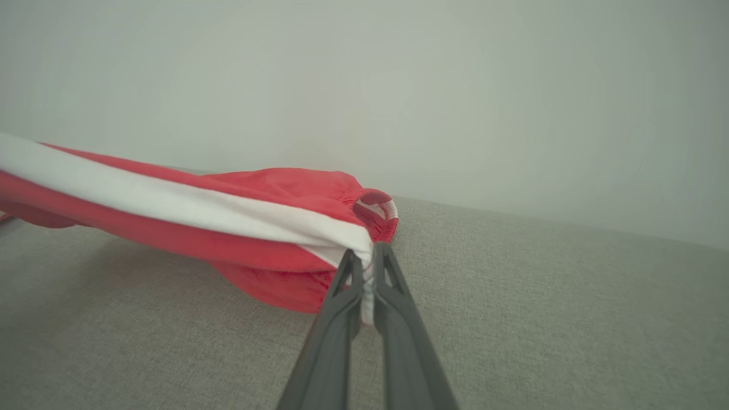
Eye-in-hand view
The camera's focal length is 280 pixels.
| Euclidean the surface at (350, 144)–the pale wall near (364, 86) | 10 centimetres |
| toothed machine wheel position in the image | toothed machine wheel not found |
